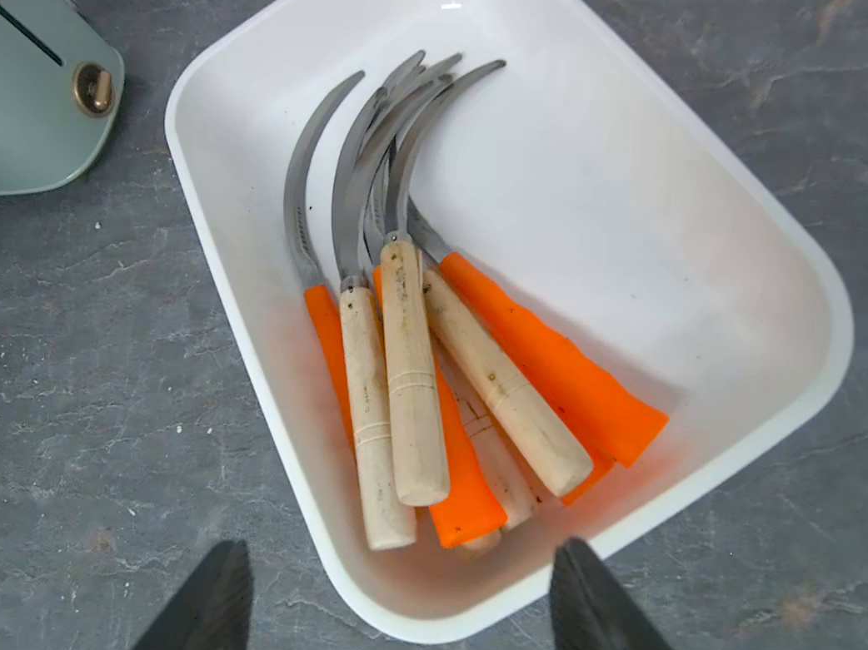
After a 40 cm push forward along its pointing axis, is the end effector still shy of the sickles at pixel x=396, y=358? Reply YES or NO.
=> NO
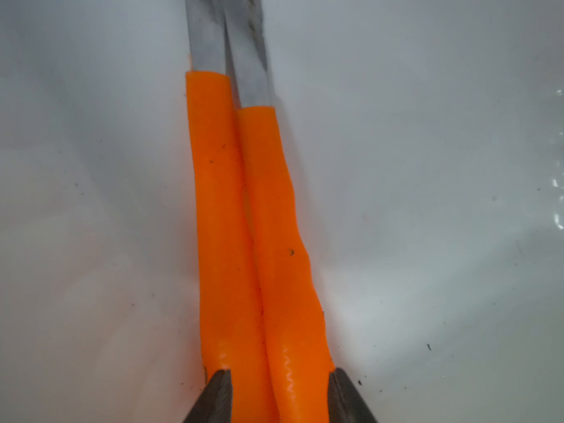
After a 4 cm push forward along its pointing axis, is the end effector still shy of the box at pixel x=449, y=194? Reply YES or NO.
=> YES
